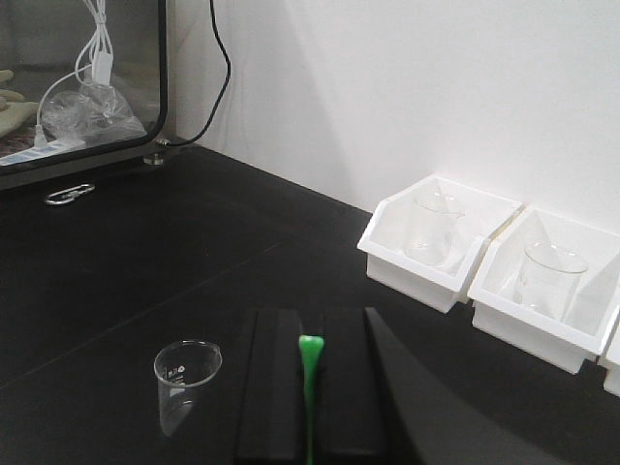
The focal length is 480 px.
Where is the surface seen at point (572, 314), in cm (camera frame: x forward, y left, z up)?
(63.9, -34.7, -12.9)

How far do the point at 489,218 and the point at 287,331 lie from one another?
725 millimetres

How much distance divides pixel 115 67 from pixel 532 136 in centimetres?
72.6

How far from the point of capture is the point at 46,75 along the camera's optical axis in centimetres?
82.3

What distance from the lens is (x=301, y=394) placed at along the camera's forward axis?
87 mm

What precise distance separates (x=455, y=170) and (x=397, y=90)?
0.17 m

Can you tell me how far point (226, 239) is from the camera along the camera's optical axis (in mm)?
768

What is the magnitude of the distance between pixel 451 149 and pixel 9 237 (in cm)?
69.6

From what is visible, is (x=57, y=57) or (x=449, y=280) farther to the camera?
(x=57, y=57)

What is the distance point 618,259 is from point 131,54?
87.3 cm

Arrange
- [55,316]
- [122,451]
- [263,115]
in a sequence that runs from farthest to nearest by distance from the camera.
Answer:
[263,115]
[55,316]
[122,451]

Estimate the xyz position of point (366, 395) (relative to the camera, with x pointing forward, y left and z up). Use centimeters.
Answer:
(8.7, -1.0, -3.2)

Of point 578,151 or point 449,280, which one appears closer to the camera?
point 449,280

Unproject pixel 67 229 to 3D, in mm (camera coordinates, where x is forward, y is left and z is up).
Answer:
(744, 374, -18)

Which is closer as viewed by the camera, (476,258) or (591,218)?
(476,258)

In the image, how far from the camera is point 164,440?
43.3cm

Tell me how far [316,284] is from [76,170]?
0.49 meters

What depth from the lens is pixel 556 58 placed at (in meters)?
0.68

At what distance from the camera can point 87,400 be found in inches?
18.17

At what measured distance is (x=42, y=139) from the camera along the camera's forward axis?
85.8 cm

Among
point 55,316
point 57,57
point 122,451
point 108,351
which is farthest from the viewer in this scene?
point 57,57

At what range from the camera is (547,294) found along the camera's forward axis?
61.1 cm

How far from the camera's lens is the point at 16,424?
1.410 feet
